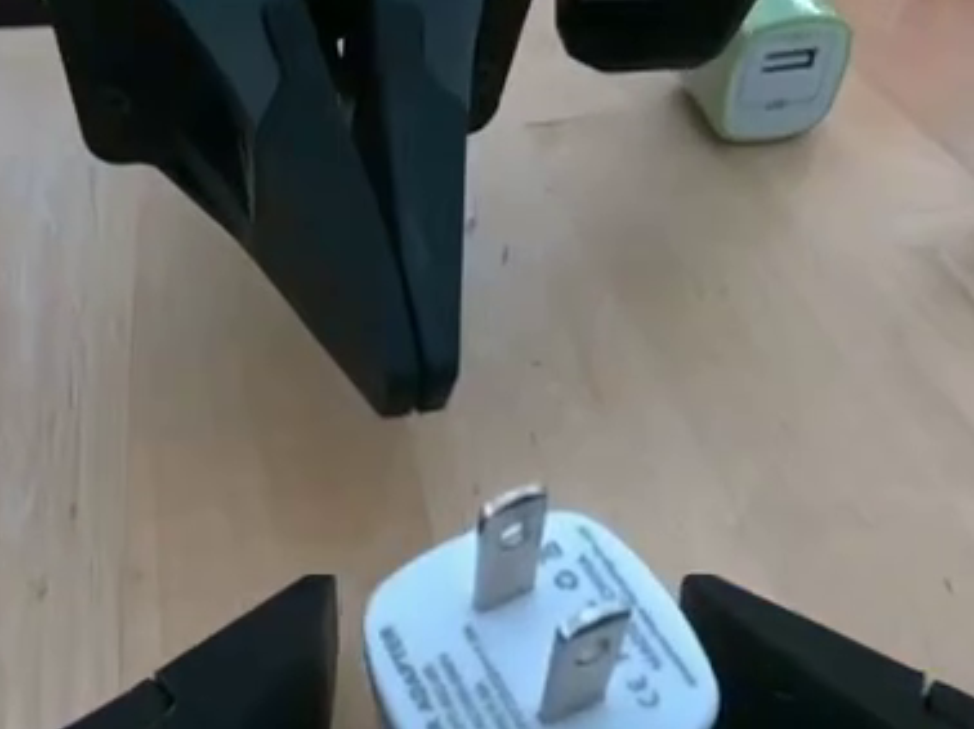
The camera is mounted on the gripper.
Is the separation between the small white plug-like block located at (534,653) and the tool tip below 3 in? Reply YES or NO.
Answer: YES.
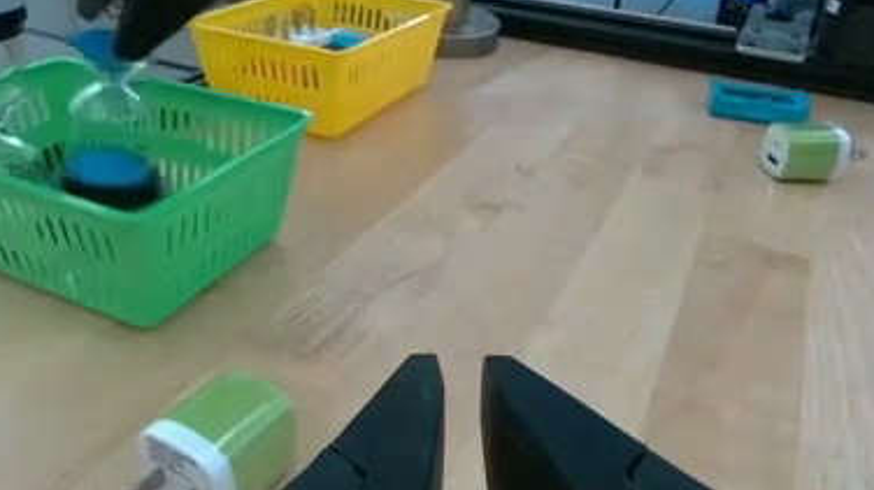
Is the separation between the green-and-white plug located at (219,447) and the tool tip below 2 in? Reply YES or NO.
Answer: NO.
